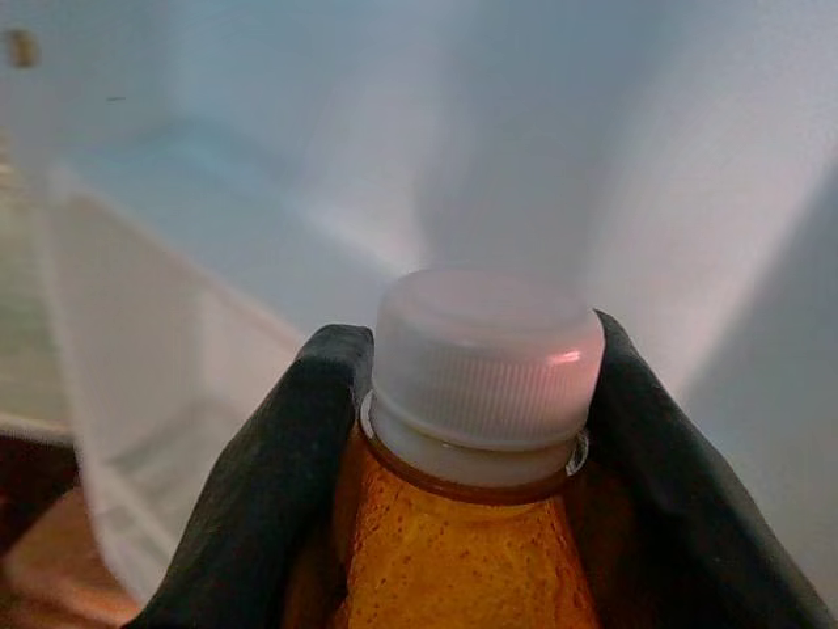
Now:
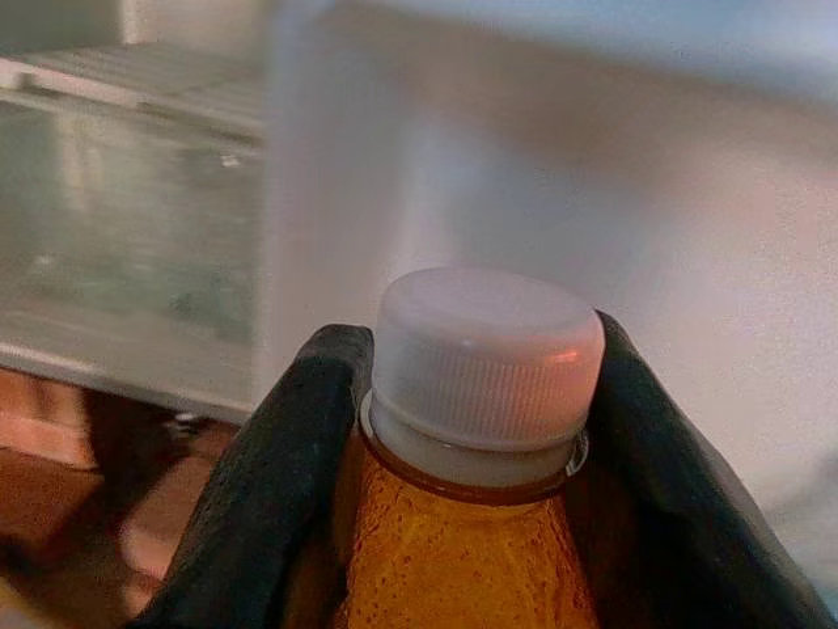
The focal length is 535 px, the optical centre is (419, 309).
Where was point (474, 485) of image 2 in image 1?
moved
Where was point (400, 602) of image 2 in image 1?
moved
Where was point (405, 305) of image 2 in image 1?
moved
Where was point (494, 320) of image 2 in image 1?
moved
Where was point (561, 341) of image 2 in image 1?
on the gripper
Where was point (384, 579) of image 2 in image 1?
moved
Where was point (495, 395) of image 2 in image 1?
moved
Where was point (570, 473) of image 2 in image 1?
on the gripper
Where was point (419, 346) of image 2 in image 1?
moved
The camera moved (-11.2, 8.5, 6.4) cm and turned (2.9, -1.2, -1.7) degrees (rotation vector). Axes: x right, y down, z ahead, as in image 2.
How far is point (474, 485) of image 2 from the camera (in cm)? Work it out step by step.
In image 1: it moved, so can't triangulate
Depth ≈ 6.3 cm
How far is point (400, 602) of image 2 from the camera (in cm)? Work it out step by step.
In image 1: it moved, so can't triangulate
Depth ≈ 6.3 cm
